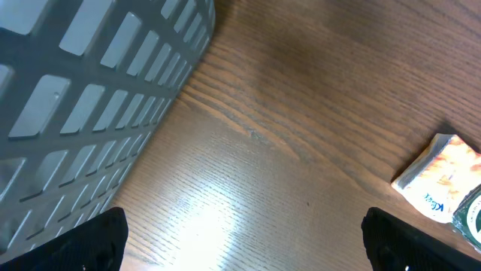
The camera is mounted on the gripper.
Which one's closer to the fingers, the grey slatted basket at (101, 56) or the crinkled snack bag at (441, 177)? Use a full sentence.
The fingertips lie closer to one of the grey slatted basket and the crinkled snack bag at (441, 177): the grey slatted basket.
